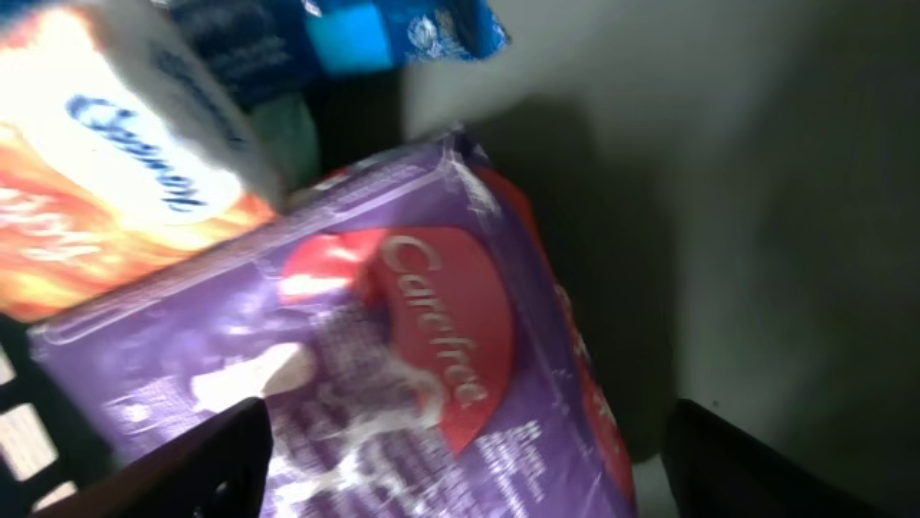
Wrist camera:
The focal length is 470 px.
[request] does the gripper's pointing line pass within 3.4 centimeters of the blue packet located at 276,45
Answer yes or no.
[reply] No
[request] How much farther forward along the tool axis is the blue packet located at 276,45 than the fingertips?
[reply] Approx. 52 millimeters
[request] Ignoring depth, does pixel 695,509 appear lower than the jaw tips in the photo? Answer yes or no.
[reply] Yes
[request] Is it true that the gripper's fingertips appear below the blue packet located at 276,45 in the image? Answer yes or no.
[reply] Yes
